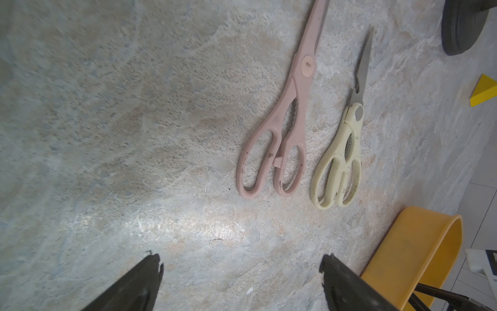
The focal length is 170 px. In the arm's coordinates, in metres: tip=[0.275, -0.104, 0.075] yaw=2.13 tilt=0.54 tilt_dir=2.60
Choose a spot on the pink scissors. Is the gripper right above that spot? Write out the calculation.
Pink scissors: pixel (302, 70)
Spot straight below the gripper: (207, 209)
Offset right in the image ≈ 0.087 m
Offset up in the image ≈ 0.109 m
Image right, in the arm's axes = (cos(yaw), sin(yaw)) = (cos(2.13), sin(2.13)) = (-0.531, 0.848)
Image up, in the arm's axes = (-sin(yaw), cos(yaw)) = (-0.848, -0.531)
Move = offset right × image right + offset up × image up = 0.087 × (-0.531, 0.848) + 0.109 × (-0.848, -0.531) = (-0.139, 0.016) m
Goal = tip + move = (0.275, -0.104) + (-0.139, 0.016) = (0.136, -0.088) m
Length of the move = √((-0.139)² + 0.016²) = 0.140 m
Lined up (within 0.02 m)? 0.140 ≥ 0.02, so no
